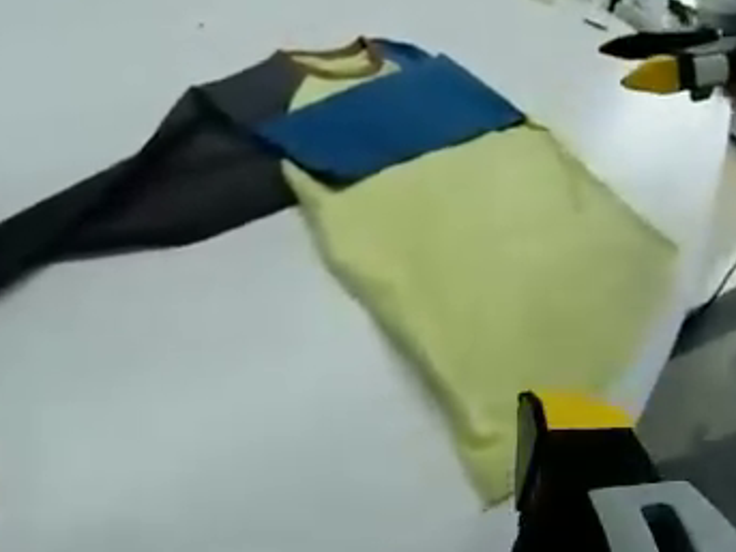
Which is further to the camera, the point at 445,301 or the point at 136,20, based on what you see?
the point at 136,20

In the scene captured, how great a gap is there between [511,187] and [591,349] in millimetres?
163

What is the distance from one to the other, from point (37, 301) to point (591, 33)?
4.393 feet

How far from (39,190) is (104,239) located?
7.5 centimetres

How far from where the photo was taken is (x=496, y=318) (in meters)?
0.295

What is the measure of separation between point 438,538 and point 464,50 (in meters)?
0.611

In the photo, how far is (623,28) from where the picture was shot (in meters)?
1.348

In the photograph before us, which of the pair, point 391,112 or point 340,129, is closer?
point 340,129

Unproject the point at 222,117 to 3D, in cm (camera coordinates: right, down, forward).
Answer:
(-11.6, -12.9, 34.0)

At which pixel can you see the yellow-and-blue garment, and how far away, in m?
(415, 200), 0.345 m

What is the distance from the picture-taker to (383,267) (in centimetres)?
29.2

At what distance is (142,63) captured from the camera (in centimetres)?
37.3

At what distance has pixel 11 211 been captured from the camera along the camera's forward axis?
23.1 centimetres

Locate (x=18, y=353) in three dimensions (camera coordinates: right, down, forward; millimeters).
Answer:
(-176, 49, 184)

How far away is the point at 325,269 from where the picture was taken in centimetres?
28.3

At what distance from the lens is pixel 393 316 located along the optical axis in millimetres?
272

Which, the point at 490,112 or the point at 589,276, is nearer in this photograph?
the point at 589,276

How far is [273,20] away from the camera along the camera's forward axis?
1.666ft

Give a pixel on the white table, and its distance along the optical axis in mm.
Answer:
(93, 396), 190 mm
